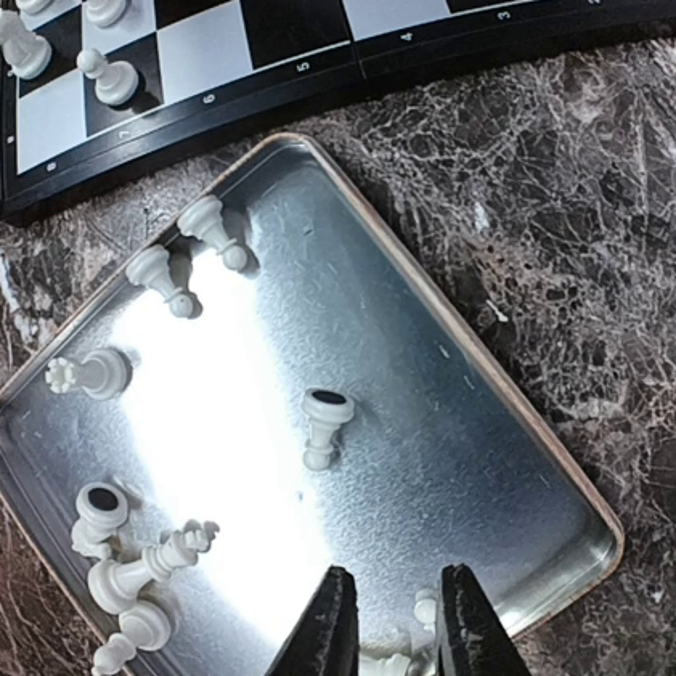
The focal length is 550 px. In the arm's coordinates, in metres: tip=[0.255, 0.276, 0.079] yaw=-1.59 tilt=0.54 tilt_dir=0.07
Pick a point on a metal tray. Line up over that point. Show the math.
Metal tray: at (450, 474)
Going straight down, the gripper lands at: (410, 502)
Error right in the image ≈ 0.012 m
Error up in the image ≈ 0.008 m
Image right, in the arm's axes = (cos(yaw), sin(yaw)) = (cos(-1.59), sin(-1.59)) = (-0.019, -1.000)
Image up, in the arm's axes = (-sin(yaw), cos(yaw)) = (1.000, -0.019)
Move = error right × image right + error up × image up = 0.012 × (-0.019, -1.000) + 0.008 × (1.000, -0.019) = (0.008, -0.012) m
Target = tip + move = (0.255, 0.276) + (0.008, -0.012) = (0.263, 0.264) m
Length of the move = √(0.008² + (-0.012)²) = 0.014 m
Lined up before moving (within 0.02 m)? 0.014 < 0.02, so yes
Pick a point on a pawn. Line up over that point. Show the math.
Pawn: at (114, 77)
Going straight down, the gripper lands at: (410, 502)
Error right in the image ≈ -0.095 m
Error up in the image ≈ 0.134 m
Image right, in the arm's axes = (cos(yaw), sin(yaw)) = (cos(-1.59), sin(-1.59)) = (-0.019, -1.000)
Image up, in the arm's axes = (-sin(yaw), cos(yaw)) = (1.000, -0.019)
Move = error right × image right + error up × image up = -0.095 × (-0.019, -1.000) + 0.134 × (1.000, -0.019) = (0.136, 0.092) m
Target = tip + move = (0.255, 0.276) + (0.136, 0.092) = (0.391, 0.368) m
Length of the move = √(0.136² + 0.092²) = 0.164 m
Lined up before moving (within 0.02 m)? 0.164 ≥ 0.02, so no
